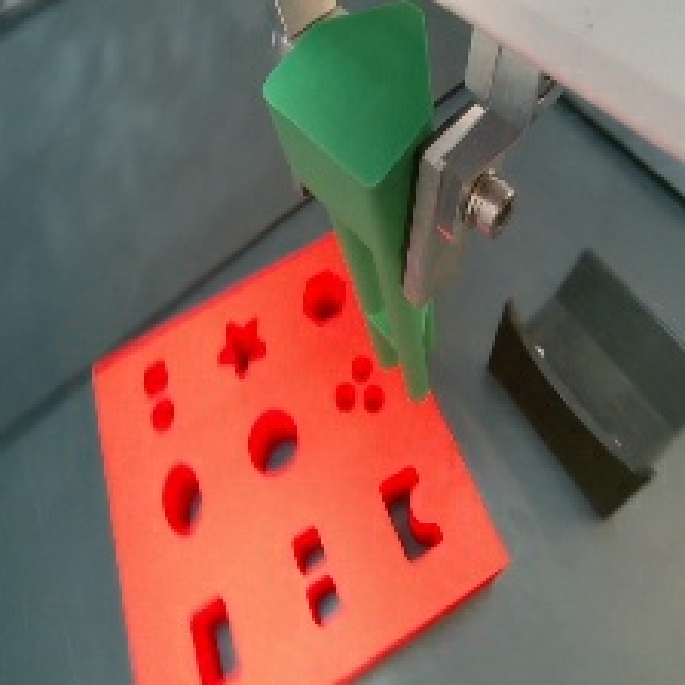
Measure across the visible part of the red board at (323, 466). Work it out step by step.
Real span ≈ 22.8 cm
Endpoints: (121, 576), (437, 406)
Span in pixels = √((437 − 121)² + (576 − 406)²) = 359 px
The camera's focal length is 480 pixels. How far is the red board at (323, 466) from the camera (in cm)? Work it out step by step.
Depth = focal length × real span / span in pixels = 480 × 22.8 / 359 = 30.5 cm
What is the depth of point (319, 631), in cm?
28.9
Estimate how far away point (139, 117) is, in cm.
41.7
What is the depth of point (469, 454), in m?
0.372
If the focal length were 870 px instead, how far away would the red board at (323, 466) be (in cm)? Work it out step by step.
Depth = focal length × real span / span in pixels = 870 × 22.8 / 359 = 55.3 cm
